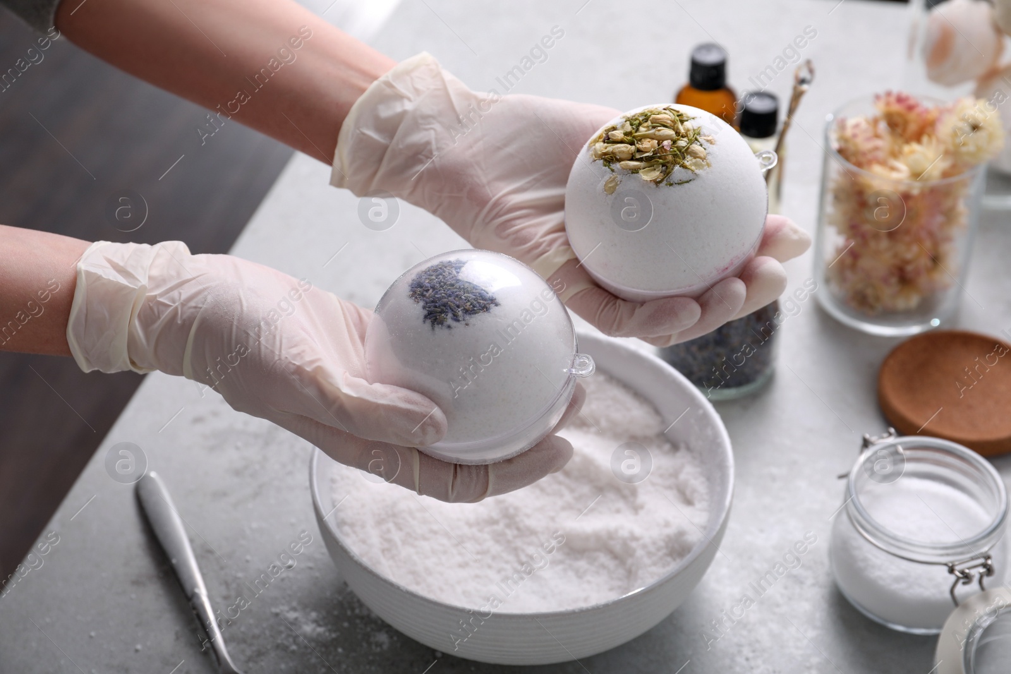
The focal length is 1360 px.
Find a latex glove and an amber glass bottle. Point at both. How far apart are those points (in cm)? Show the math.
Latex glove: at (273, 359), depth ≈ 55.5 cm
Amber glass bottle: at (710, 84), depth ≈ 71.1 cm
Gap across the image ≈ 24.6 cm
Depth gap = 71.1 − 55.5 = 15.6 cm
Total distance = √(gap across the image² + depth gap²) = √(24.6² + 15.6²) = 29.1 cm
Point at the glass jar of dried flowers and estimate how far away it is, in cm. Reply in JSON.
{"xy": [900, 209], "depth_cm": 67.3}
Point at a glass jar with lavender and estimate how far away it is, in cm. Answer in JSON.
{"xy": [730, 355], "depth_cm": 67.9}
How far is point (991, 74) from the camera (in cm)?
76.5
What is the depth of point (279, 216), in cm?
82.6
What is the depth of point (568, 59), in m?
0.931
